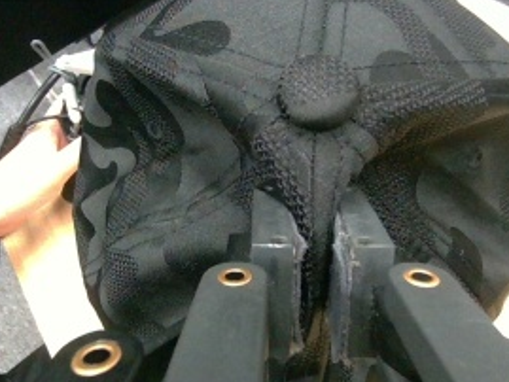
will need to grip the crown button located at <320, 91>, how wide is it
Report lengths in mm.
18 millimeters
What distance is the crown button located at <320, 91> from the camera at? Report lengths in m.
0.096 meters from the camera.
